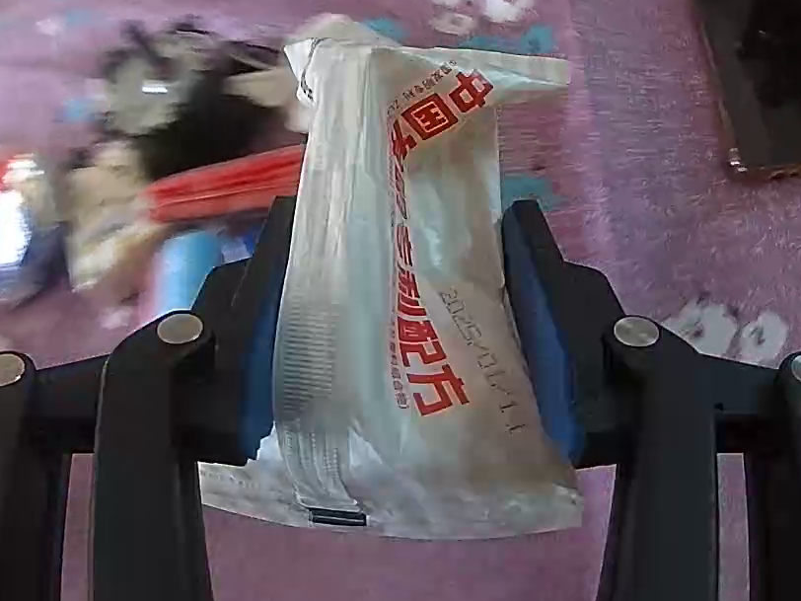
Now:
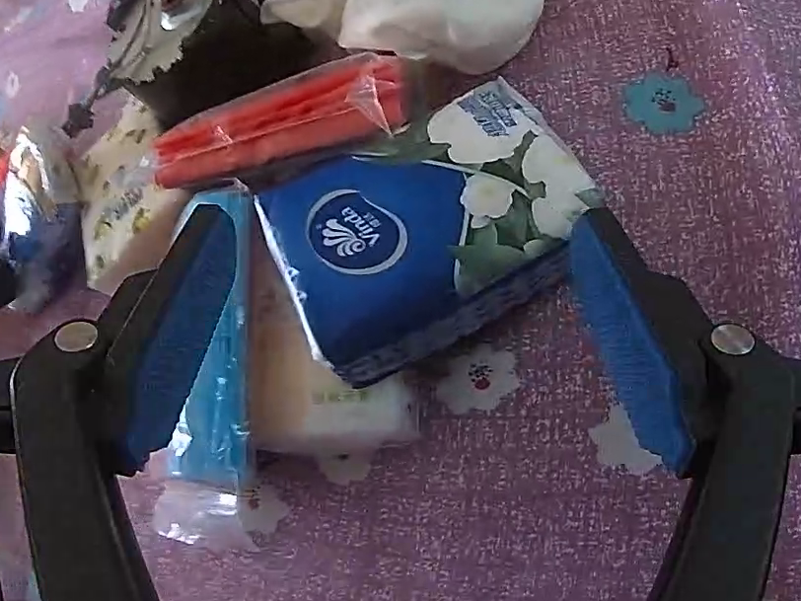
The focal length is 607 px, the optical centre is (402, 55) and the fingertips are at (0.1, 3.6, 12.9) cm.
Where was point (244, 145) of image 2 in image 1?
[219, 199]
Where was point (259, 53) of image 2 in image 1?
[224, 118]
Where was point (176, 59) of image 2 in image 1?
[163, 121]
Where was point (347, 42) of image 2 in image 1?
[300, 127]
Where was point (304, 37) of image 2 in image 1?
[261, 109]
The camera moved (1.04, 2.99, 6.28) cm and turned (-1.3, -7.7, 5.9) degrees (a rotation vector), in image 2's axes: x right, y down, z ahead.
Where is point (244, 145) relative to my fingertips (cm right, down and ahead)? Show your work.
Match in image 1: (219, 199)
Lens distortion: too large to triangulate
Estimated depth ≈ 16.1 cm
Right of the camera ≈ -4.3 cm
Down from the camera ≈ 2.5 cm
From the fingertips = (right, down, depth) − fingertips = (-4.3, 2.5, 16.1) − (0.1, 3.6, 12.9) = (-4.4, -1.1, 3.2) cm
Between the fingers? no
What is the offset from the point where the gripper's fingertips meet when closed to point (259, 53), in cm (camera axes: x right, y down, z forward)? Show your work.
Match in image 1: (224, 118)
Lens distortion: small
Corrected for the turn = (224, 118) rotated by (1.3, 7.7, -5.9) degrees = (316, 116)
Disparity in y = 116 − 53 = 63 px
Pixels from centre = 116 − 55 = 61 px
Depth = (focal length × move down − pixels from centre × move ahead) / disparity = (607 × 2.99 − 61 × 6.28) / 63 = (1814.93 − 383.08) / 63 = 1431.85 / 63 = 22.7 cm
Right of the camera = (x − centre x) × depth / focal length = (259 − 402) × 22.7 / 607 = -5.3 cm
Down from the camera = (y − centre y) × depth / focal length = (53 − 55) × 22.7 / 607 = -0.1 cm
From the fingertips = (right, down, depth) − fingertips = (-5.3, -0.1, 22.7) − (0.1, 3.6, 12.9) = (-5.4, -3.7, 9.8) cm
Between the fingers? no
